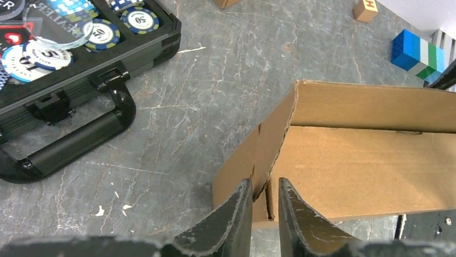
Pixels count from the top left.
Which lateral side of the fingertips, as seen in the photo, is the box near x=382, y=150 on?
Right.
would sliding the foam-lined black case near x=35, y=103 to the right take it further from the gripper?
No.
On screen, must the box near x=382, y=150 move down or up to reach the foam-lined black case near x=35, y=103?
Up.
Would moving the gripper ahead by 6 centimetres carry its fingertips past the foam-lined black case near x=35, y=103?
No.
